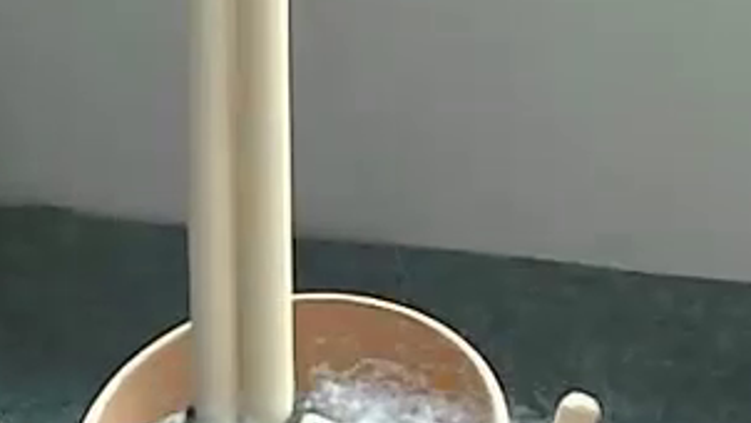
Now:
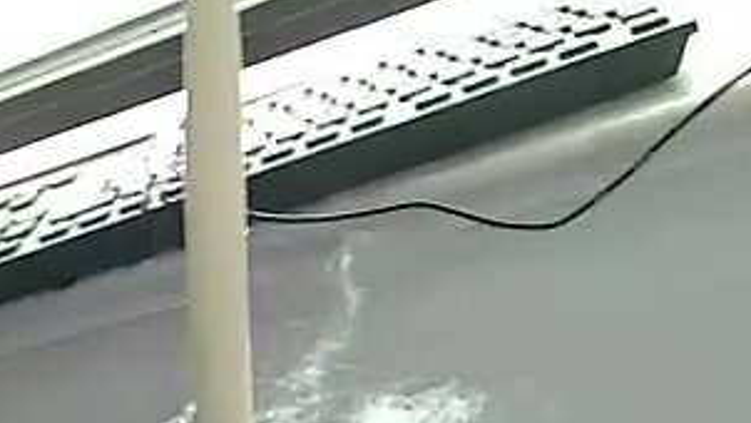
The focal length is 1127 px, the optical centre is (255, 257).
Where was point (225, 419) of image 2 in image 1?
moved
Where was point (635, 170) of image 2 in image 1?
out of view
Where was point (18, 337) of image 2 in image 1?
out of view
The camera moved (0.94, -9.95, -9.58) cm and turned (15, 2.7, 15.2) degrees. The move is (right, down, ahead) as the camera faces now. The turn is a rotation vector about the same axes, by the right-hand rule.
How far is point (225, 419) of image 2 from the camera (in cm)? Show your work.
Same point in image 1: it moved, so can't triangulate
Estimated depth ≈ 12.7 cm
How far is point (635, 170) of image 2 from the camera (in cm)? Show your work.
Same point in image 1: out of view, so can't triangulate
Estimated depth ≈ 47.9 cm
